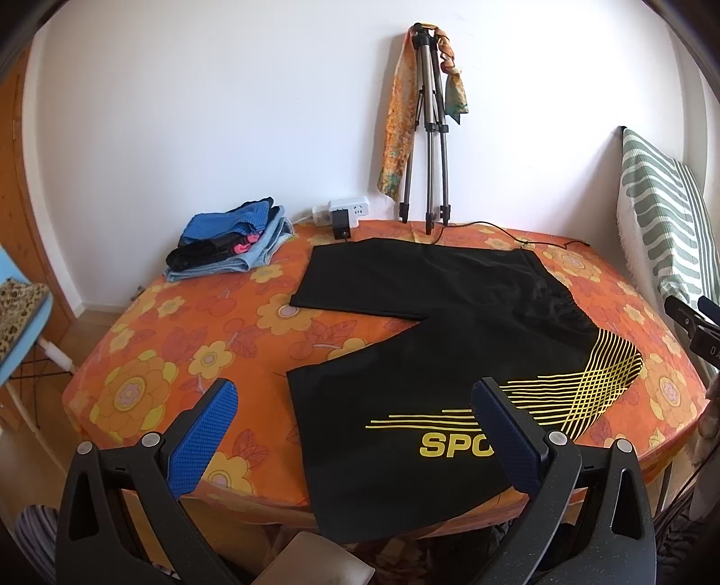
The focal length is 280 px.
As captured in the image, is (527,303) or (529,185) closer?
(527,303)

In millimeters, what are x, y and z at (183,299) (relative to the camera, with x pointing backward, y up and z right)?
(-463, -1, -332)

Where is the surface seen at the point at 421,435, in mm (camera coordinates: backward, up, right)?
(-231, -128, 62)

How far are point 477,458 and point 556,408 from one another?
11.6 cm

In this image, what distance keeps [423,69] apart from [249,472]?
2.369 feet

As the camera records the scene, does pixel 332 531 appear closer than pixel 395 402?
Yes

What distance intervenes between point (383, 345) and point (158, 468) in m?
0.29

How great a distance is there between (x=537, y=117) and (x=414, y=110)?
340mm

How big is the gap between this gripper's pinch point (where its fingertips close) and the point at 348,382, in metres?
0.17

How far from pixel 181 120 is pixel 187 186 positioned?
208 millimetres

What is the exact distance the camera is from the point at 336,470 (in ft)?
0.69

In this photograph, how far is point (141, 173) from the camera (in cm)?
64.2

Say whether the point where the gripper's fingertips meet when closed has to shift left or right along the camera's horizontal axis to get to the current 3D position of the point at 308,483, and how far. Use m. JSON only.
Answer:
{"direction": "left", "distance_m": 0.040}

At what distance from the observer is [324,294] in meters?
0.43

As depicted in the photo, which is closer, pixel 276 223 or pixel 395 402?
pixel 395 402

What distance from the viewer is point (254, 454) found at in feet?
0.74

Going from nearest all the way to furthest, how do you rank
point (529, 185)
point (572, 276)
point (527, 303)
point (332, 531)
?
point (332, 531) → point (527, 303) → point (572, 276) → point (529, 185)

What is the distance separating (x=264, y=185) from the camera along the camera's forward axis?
66.9cm

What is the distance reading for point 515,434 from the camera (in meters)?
0.07

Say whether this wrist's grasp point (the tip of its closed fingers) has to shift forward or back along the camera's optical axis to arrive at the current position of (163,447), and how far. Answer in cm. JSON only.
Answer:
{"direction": "back", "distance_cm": 7.2}

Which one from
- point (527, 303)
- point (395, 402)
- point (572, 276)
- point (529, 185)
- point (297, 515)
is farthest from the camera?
point (529, 185)

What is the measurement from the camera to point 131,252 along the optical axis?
2.725 feet

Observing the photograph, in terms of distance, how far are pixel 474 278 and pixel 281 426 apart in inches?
14.71

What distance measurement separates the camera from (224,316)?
0.41 metres

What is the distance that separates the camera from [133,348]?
0.35 meters

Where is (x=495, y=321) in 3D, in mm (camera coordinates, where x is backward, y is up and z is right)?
(-346, -31, 193)

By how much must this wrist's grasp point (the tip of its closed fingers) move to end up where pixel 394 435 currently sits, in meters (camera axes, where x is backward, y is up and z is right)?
(-0.103, -0.093, 0.037)
